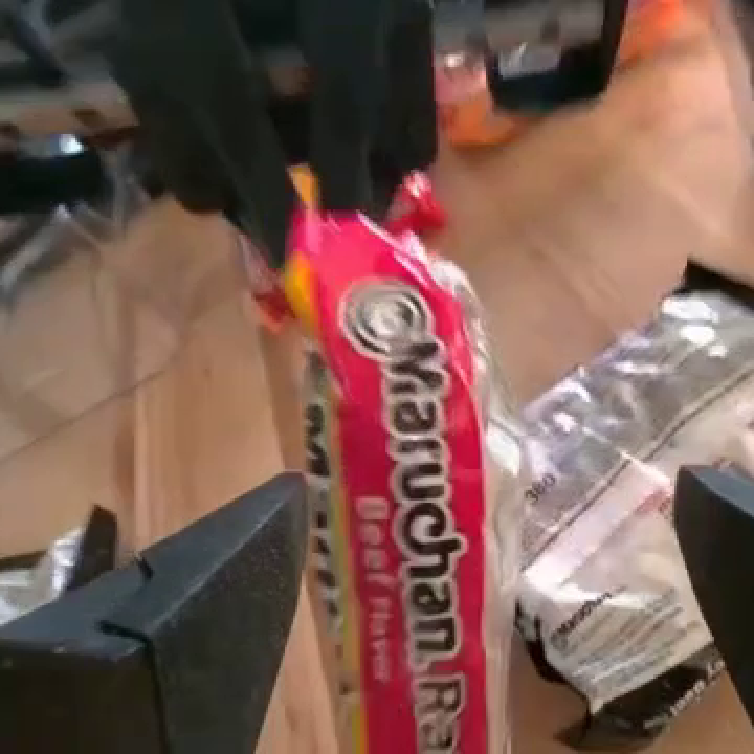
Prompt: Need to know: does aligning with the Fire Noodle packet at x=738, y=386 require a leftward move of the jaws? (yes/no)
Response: No.

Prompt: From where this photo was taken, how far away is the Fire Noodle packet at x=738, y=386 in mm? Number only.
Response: 213

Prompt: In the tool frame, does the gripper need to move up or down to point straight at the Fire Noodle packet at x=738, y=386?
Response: down

